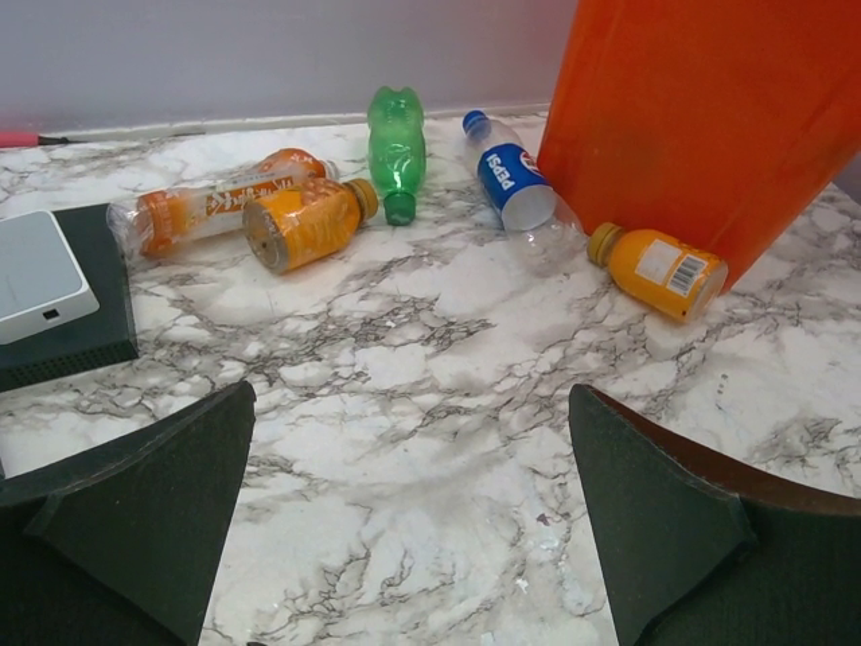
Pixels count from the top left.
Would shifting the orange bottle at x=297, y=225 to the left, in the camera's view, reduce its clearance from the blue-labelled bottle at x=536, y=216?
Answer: no
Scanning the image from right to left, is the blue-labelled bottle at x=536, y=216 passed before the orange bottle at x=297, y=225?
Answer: yes
